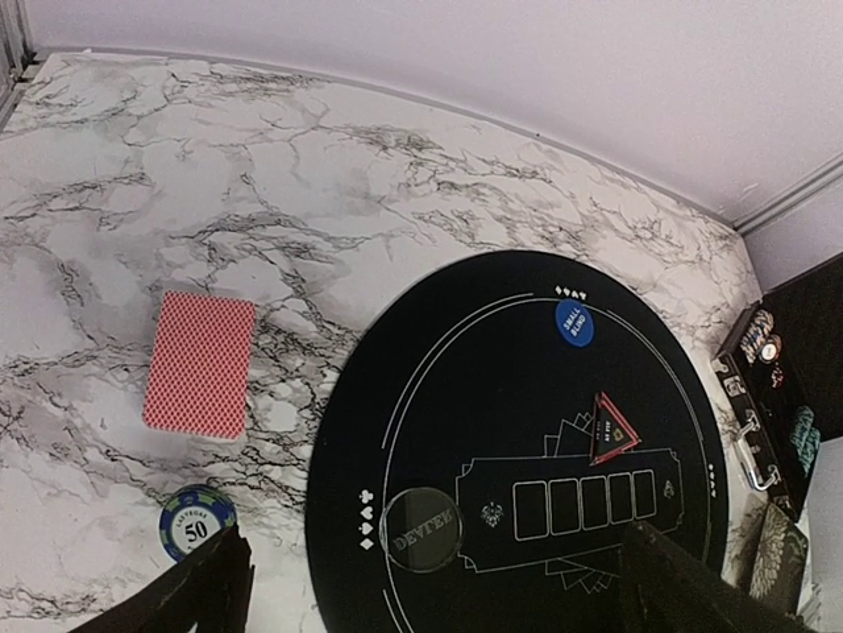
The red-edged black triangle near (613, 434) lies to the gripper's right.
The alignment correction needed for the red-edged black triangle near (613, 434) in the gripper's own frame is 6.7 inches to the right and 6.6 inches down.
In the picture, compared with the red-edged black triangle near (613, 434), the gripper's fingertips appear lower.
